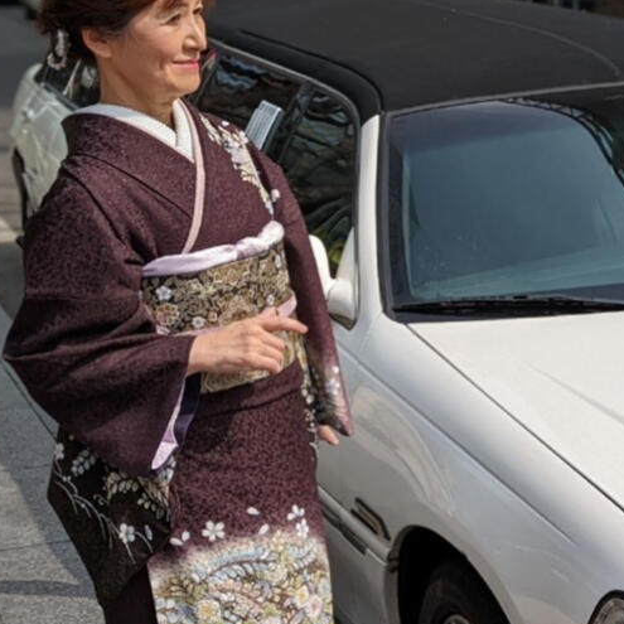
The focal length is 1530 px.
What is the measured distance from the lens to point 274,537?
2.41 meters

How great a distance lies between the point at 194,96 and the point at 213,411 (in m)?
2.68

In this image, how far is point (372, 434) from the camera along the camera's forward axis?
10.5 ft

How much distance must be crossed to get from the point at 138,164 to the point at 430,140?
154 centimetres

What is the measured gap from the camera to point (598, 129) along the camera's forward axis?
3.74 meters

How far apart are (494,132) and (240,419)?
1579mm

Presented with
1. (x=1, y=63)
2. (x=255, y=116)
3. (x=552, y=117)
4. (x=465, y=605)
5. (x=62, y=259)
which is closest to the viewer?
(x=62, y=259)

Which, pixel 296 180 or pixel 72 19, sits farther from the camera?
pixel 296 180

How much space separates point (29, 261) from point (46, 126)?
4.39 meters

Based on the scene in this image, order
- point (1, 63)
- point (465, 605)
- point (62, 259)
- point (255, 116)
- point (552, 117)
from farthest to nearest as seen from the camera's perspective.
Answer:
point (1, 63), point (255, 116), point (552, 117), point (465, 605), point (62, 259)

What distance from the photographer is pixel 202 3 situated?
2379 mm

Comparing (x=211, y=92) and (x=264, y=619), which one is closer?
(x=264, y=619)

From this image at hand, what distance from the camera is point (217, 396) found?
234cm

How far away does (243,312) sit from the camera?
234 centimetres

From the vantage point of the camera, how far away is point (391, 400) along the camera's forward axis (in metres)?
3.15

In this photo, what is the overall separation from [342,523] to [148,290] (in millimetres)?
1269

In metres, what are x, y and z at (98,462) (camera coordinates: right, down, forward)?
(-0.33, 0.23, 2.37)

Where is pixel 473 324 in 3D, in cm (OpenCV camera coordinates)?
(35, 3, 330)

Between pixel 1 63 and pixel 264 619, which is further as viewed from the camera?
pixel 1 63

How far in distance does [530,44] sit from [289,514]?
2.05 meters

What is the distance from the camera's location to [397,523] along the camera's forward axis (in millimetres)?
3084

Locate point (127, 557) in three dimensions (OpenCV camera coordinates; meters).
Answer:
(-0.28, 0.38, 2.35)

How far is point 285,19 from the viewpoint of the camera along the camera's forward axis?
490cm
